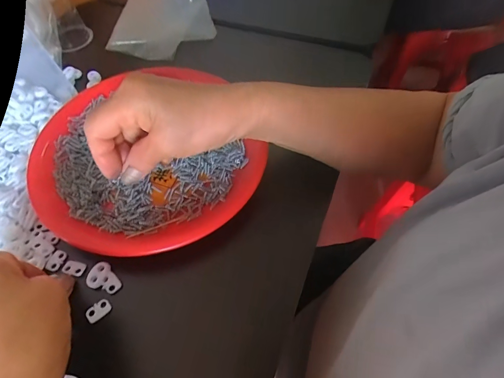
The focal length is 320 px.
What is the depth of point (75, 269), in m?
0.28
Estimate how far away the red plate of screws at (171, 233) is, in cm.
33.2
